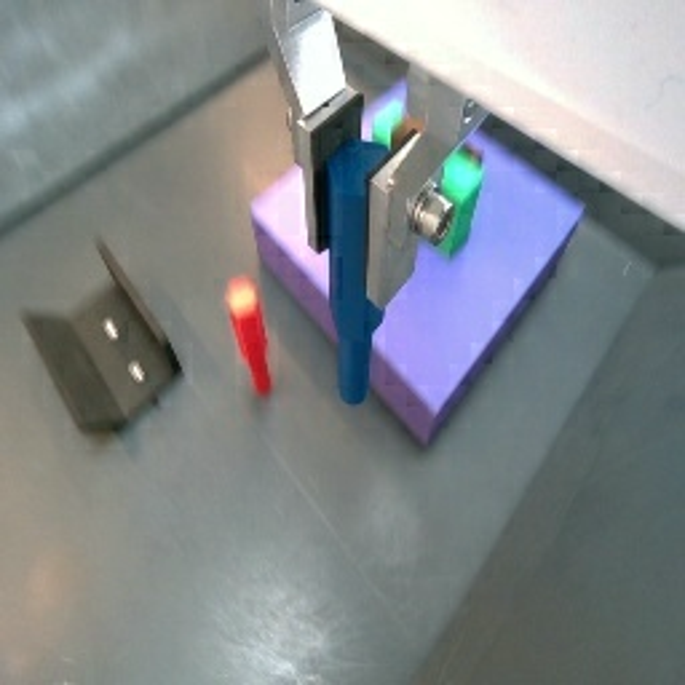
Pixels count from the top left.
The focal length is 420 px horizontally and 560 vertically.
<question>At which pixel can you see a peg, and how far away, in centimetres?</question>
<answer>(x=357, y=335), 17.1 cm</answer>
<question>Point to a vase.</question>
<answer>I can't spot any vase.</answer>
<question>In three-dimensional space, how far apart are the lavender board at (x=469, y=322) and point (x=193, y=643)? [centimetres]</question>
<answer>Around 28.3 cm, point to point.</answer>
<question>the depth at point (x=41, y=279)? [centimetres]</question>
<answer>Point (x=41, y=279) sits about 44.2 cm away.</answer>
